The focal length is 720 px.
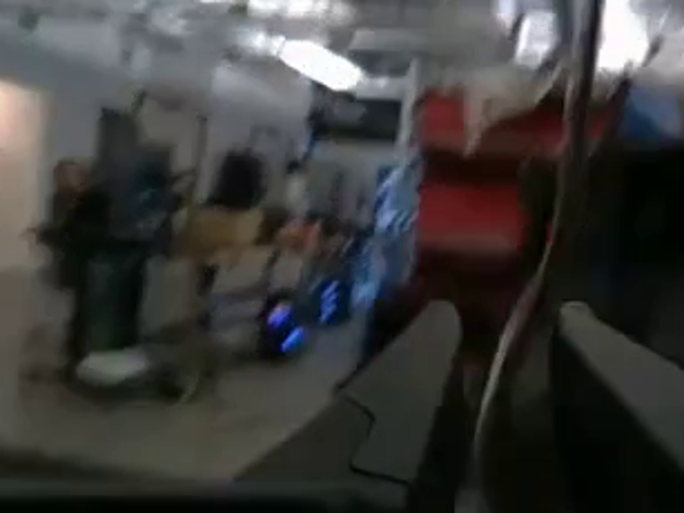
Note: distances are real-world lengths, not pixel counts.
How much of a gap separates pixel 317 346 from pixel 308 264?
60.5 cm

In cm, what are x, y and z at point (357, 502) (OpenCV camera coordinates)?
(0.1, 1.2, 3.6)

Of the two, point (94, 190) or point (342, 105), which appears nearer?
point (94, 190)

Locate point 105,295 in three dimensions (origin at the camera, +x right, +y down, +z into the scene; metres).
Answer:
(-1.267, 0.205, 4.196)

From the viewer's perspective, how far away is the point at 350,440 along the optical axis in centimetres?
6.6

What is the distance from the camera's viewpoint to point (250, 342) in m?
5.178

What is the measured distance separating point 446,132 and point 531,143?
0.930 ft

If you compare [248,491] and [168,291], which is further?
[168,291]

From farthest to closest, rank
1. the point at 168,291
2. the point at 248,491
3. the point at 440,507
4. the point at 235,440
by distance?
1. the point at 168,291
2. the point at 235,440
3. the point at 440,507
4. the point at 248,491

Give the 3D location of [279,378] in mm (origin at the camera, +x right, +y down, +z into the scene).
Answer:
(-368, 749, 4658)

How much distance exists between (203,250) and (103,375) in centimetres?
97.4

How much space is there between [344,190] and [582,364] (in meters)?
5.105

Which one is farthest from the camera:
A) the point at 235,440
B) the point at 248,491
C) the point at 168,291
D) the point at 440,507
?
the point at 168,291

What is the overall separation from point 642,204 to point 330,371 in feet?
15.711

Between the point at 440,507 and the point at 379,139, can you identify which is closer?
the point at 440,507

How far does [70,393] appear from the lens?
13.369ft

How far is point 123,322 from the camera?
426.8 cm

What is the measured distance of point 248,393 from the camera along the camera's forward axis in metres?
4.321

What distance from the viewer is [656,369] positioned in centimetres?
7.7

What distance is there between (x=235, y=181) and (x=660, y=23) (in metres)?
2.928

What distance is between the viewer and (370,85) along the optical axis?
5.050m

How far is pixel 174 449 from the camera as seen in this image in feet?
11.283

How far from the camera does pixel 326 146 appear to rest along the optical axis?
515.7 centimetres
